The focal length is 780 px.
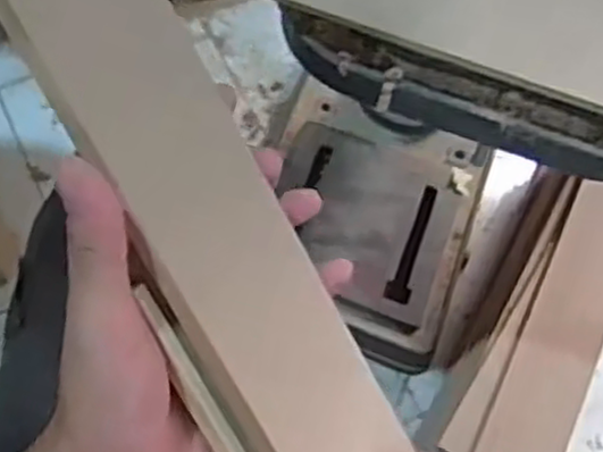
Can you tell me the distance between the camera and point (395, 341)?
92.4cm

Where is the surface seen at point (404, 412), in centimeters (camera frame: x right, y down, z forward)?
(10.9, 20.8, 91.3)

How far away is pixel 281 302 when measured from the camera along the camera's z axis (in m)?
0.298

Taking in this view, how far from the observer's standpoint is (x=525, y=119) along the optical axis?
1.636ft

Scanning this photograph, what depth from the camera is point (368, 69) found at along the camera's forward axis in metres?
0.491

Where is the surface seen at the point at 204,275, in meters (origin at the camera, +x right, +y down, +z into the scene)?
(-0.034, 0.017, 0.269)

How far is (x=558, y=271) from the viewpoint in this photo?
79.1cm

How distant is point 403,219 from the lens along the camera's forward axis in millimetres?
970

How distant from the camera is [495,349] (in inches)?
30.48

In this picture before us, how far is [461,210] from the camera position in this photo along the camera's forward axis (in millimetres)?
985

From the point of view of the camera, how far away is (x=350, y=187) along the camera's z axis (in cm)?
97.5

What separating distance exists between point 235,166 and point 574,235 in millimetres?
591

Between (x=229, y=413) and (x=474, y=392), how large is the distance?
512 mm

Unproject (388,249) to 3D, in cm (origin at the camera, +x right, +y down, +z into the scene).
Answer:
(9.6, 2.7, 95.2)

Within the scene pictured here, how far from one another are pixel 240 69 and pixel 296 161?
182 millimetres
